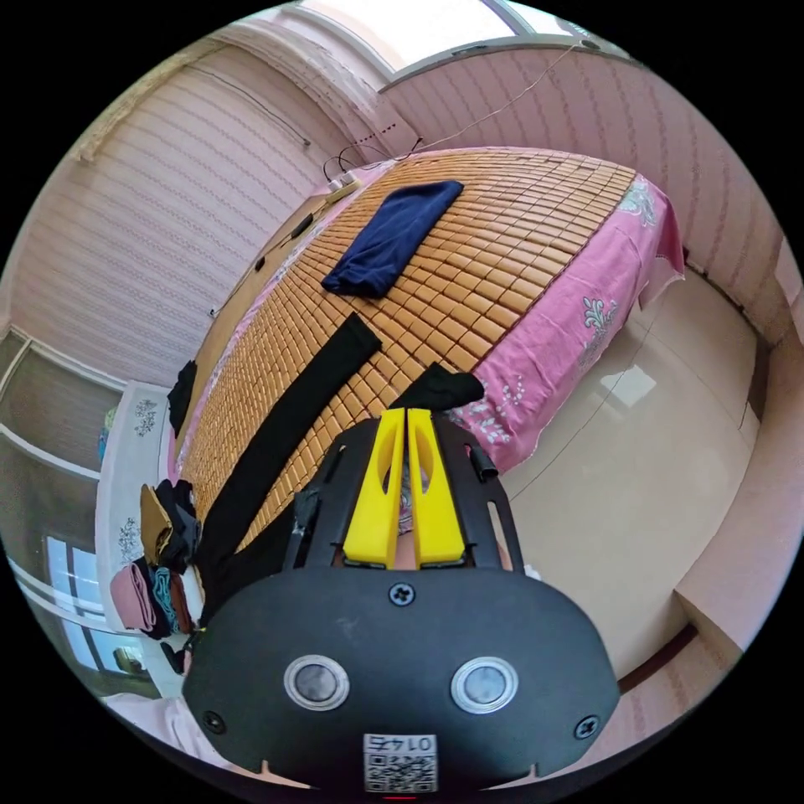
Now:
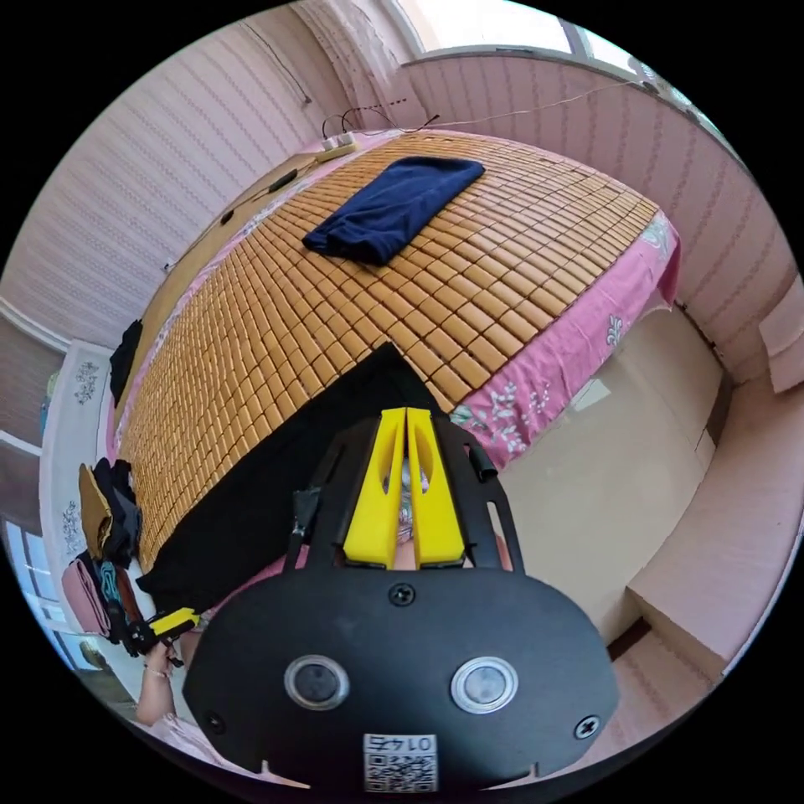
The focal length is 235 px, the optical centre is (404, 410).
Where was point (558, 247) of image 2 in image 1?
[527, 245]
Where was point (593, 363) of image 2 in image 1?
[572, 349]
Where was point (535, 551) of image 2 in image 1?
[572, 555]
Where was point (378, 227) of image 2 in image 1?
[375, 264]
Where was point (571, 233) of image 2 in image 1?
[542, 227]
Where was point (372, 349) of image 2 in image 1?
[375, 369]
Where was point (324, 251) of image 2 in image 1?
[338, 291]
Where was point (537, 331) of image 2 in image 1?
[504, 330]
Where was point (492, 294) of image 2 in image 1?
[466, 305]
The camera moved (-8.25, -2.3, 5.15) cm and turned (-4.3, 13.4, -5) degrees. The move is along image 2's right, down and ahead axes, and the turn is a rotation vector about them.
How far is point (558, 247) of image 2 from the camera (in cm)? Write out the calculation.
Same point in image 1: (527, 245)
Lens distortion: too large to triangulate
Depth ≈ 25.5 cm
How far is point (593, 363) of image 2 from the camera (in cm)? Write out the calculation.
Same point in image 1: (572, 349)
Lens distortion: too large to triangulate
Depth ≈ 24.7 cm
